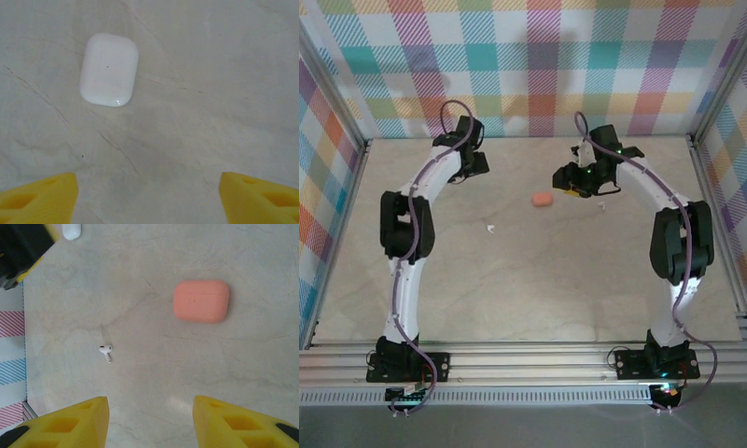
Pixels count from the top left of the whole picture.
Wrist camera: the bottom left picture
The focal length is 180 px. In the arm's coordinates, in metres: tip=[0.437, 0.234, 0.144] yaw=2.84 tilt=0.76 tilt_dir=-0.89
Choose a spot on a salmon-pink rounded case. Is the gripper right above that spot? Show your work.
Salmon-pink rounded case: pixel (201, 301)
Going straight down, the gripper lands at: (226, 361)
Gap right in the image ~ -0.020 m
Gap up in the image ~ 0.063 m
Image right, in the arm's axes = (cos(yaw), sin(yaw)) = (cos(2.84), sin(2.84)) = (-0.955, 0.297)
Image up, in the arm's axes = (-sin(yaw), cos(yaw)) = (-0.297, -0.955)
Move = gap right * image right + gap up * image up = -0.020 * (-0.955, 0.297) + 0.063 * (-0.297, -0.955) = (0.000, -0.066) m
Target = tip + move = (0.437, 0.234) + (0.000, -0.066) = (0.437, 0.168) m
Length of the move = sqrt(0.000**2 + (-0.066)**2) = 0.066 m
Lined up (within 0.02 m)? 0.066 >= 0.02, so no
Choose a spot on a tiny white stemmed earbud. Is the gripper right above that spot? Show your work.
Tiny white stemmed earbud: pixel (106, 352)
Going straight down, the gripper lands at: (226, 361)
Gap right in the image ~ -0.197 m
Gap up in the image ~ -0.007 m, ignoring height (the point only appears above the landing spot because of the viewpoint)
Image right, in the arm's axes = (cos(yaw), sin(yaw)) = (cos(2.84), sin(2.84)) = (-0.955, 0.297)
Image up, in the arm's axes = (-sin(yaw), cos(yaw)) = (-0.297, -0.955)
Move = gap right * image right + gap up * image up = -0.197 * (-0.955, 0.297) + (-0.007) * (-0.297, -0.955) = (0.190, -0.052) m
Target = tip + move = (0.437, 0.234) + (0.190, -0.052) = (0.627, 0.182) m
Length of the move = sqrt(0.190**2 + (-0.052)**2) = 0.197 m
Lined up (within 0.02 m)? 0.197 >= 0.02, so no
